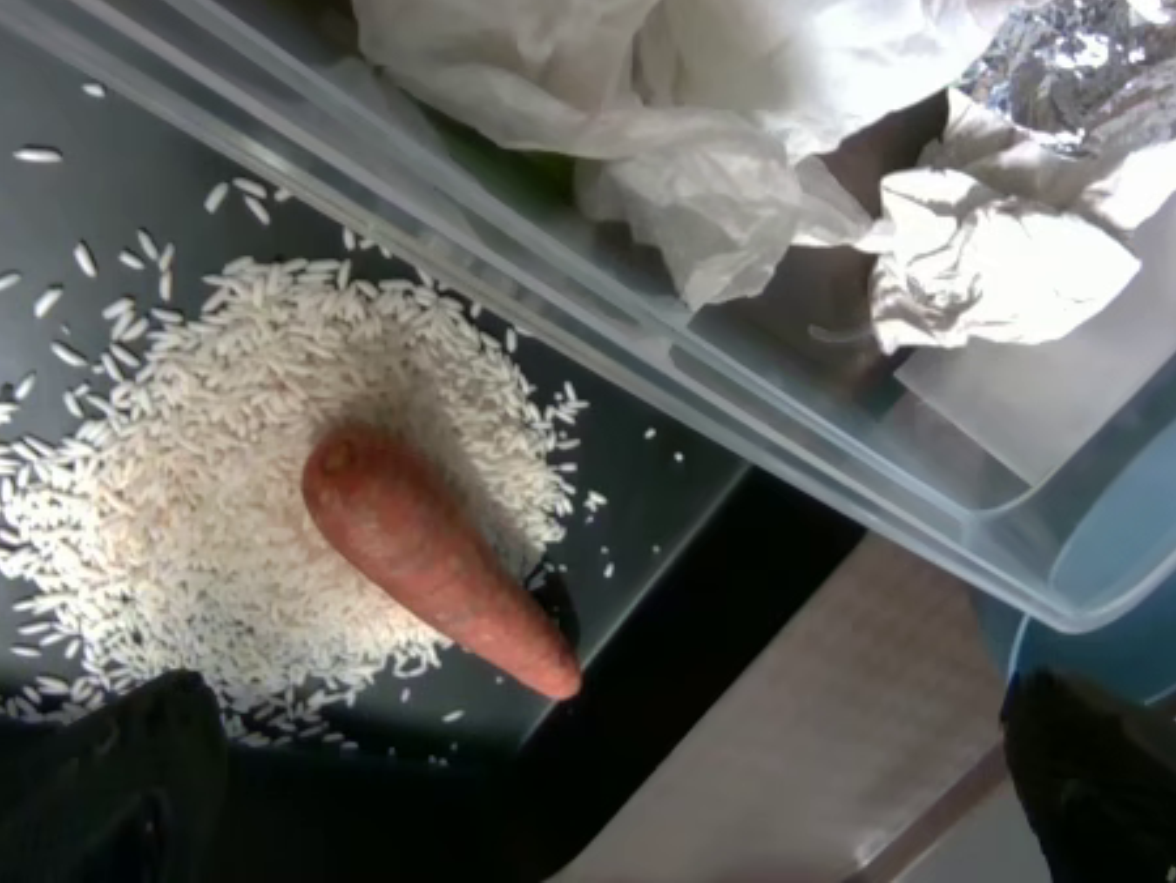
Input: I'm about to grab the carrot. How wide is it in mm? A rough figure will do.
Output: about 24 millimetres
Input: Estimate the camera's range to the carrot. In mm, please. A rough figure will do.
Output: about 181 millimetres
